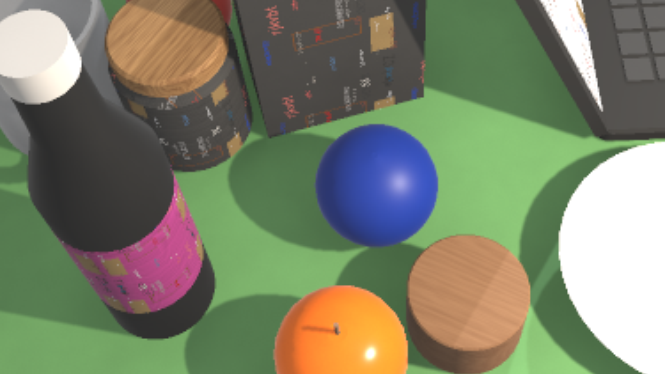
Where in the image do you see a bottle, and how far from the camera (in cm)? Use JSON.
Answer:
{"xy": [101, 183], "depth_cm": 40.3}

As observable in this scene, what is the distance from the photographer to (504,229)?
55.6 cm

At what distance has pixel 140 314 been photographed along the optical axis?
1.660 ft

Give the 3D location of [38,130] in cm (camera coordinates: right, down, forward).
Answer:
(-11.2, -2.2, 37.5)

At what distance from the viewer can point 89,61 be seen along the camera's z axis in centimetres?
53.8

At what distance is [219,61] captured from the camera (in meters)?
0.514

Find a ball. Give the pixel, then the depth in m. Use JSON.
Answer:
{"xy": [376, 185], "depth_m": 0.503}

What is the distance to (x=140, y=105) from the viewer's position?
1.705ft

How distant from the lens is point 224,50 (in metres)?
0.517

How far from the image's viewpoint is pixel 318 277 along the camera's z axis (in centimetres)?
55.0

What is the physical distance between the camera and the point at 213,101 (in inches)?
20.79
